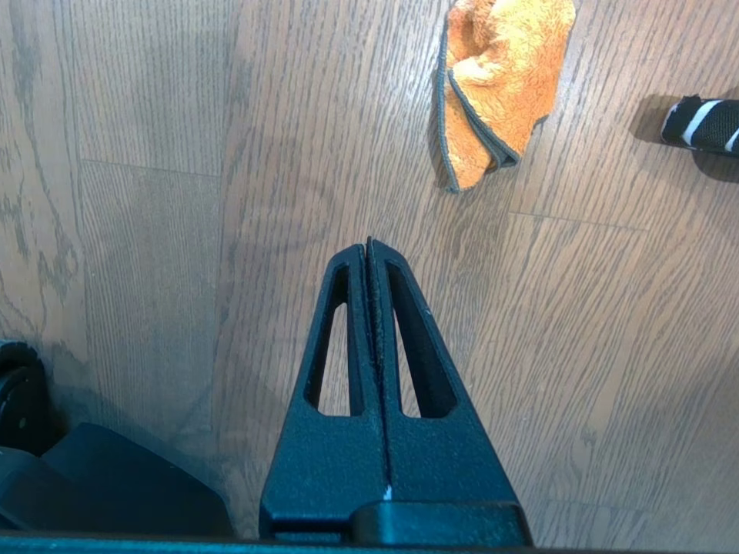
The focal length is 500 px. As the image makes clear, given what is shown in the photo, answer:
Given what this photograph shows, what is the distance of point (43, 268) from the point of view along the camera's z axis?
1.447 feet

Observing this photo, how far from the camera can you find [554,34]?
33.9cm

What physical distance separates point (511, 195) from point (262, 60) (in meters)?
0.234

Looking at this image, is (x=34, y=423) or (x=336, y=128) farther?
(x=34, y=423)

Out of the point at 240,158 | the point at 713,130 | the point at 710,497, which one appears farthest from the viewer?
the point at 710,497

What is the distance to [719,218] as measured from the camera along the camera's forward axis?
1.482ft

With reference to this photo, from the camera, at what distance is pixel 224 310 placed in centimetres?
46.2

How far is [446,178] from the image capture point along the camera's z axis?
16.82 inches

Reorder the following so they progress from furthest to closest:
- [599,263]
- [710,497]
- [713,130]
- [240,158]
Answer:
[710,497] > [599,263] > [240,158] > [713,130]

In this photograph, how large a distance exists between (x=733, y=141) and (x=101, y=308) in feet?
1.714

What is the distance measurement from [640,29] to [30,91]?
1.605 feet

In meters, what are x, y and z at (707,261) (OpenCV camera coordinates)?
(0.298, -0.014, 0.466)

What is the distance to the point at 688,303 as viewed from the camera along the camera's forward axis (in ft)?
1.578

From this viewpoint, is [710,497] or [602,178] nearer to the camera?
[602,178]

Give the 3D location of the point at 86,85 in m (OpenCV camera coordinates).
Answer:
(-0.234, -0.158, 0.386)

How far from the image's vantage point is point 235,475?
0.534 metres

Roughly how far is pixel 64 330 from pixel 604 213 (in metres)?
0.517

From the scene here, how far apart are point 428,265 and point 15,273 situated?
0.390 metres

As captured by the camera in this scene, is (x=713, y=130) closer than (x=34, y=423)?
Yes

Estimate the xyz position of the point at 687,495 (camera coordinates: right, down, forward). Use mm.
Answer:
(342, 236, 564)

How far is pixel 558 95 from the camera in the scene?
0.411 m

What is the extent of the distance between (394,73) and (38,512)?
0.400 m

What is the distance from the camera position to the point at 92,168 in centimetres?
41.0
